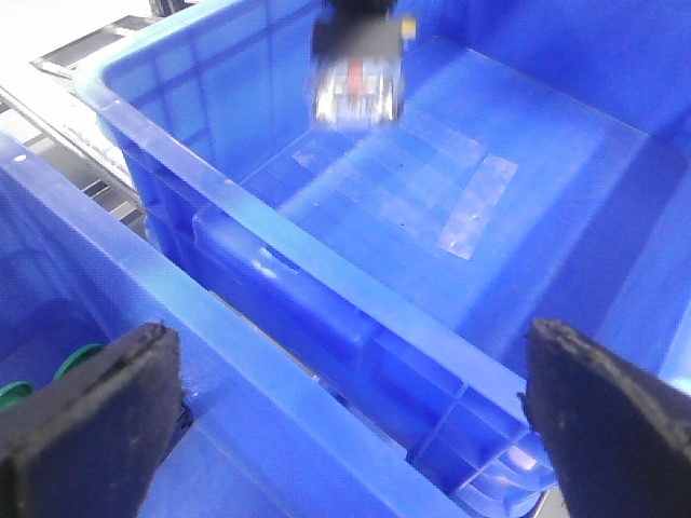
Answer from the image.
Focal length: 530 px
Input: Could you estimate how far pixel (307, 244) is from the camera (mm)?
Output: 220 millimeters
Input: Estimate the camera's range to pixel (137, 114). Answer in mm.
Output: 268 millimeters
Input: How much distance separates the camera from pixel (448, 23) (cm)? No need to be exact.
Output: 60 centimeters
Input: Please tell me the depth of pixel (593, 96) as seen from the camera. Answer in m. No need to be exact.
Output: 0.55 meters
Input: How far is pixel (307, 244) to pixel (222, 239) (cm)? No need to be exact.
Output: 5 centimeters
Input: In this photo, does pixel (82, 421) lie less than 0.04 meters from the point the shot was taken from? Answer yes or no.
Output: No
